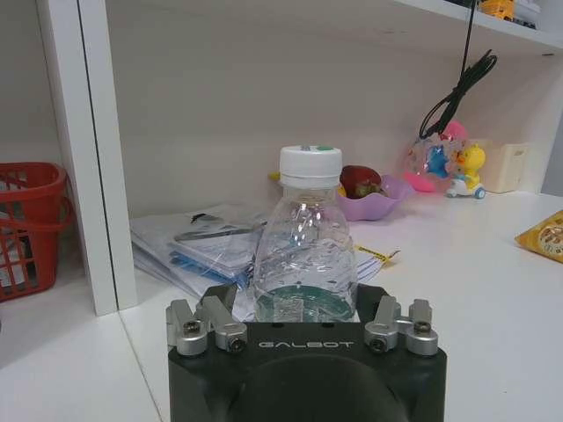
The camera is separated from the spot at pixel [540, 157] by 85.2 cm.
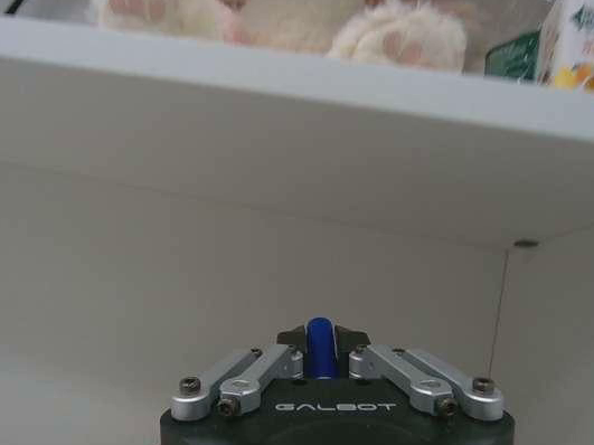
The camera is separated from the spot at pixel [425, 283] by 37.8 cm.
